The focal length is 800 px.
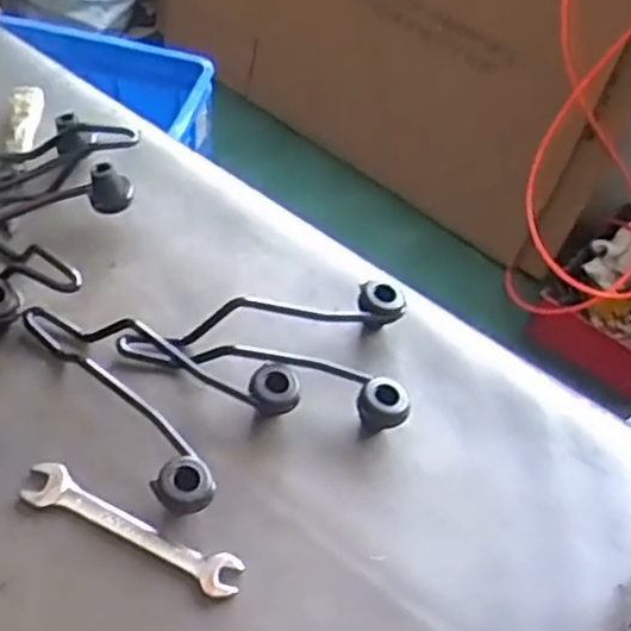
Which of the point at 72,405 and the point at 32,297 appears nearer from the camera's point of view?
the point at 72,405

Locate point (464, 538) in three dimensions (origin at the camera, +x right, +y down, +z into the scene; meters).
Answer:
(0.092, 0.138, 0.479)

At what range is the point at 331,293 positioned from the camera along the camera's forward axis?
60.0 centimetres

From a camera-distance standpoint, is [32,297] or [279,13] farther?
[279,13]

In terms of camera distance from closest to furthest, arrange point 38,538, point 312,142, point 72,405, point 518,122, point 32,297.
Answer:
point 38,538
point 72,405
point 32,297
point 518,122
point 312,142

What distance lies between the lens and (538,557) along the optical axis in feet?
1.561

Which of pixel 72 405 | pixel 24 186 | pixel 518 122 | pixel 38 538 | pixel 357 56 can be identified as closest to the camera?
pixel 38 538

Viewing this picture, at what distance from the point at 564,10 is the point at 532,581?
1116 millimetres

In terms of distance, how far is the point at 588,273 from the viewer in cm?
157.6

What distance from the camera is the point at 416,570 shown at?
46.5 centimetres

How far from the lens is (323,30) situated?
71.11 inches

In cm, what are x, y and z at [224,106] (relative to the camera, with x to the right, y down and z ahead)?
(-22.8, -51.3, 204.8)

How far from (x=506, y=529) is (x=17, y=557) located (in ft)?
0.965

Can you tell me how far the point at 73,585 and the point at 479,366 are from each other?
30.6 centimetres

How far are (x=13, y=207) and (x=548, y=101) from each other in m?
1.036

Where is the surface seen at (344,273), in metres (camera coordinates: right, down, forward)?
(0.022, -0.031, 0.616)

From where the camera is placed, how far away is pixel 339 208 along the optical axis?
1839 millimetres

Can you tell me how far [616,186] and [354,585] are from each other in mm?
1222

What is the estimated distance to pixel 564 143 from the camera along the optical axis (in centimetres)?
146.2

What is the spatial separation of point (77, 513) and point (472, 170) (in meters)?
1.295

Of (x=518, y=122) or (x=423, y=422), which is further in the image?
(x=518, y=122)

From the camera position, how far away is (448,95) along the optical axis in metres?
1.614

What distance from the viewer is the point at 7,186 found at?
0.646 metres
